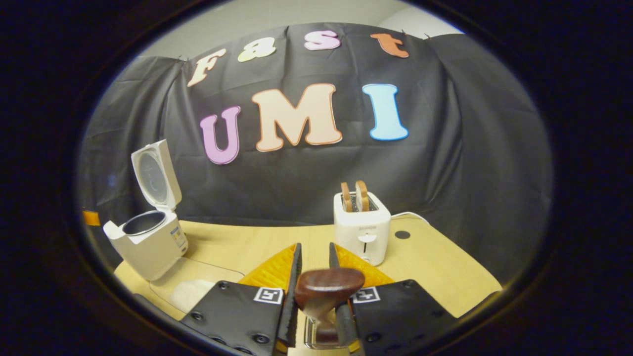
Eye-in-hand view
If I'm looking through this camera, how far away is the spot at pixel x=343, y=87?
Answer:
Around 57.4 cm
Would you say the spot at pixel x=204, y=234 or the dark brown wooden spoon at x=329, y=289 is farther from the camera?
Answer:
The spot at pixel x=204, y=234
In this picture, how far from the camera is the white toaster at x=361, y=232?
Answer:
Around 30.9 cm
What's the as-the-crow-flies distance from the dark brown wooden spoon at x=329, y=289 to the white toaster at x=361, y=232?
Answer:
Around 27.7 cm
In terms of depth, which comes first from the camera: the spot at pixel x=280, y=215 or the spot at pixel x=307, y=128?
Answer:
The spot at pixel x=307, y=128
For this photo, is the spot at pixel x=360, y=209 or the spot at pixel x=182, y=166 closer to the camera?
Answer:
The spot at pixel x=360, y=209
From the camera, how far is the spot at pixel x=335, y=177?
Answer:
Around 67.6 cm
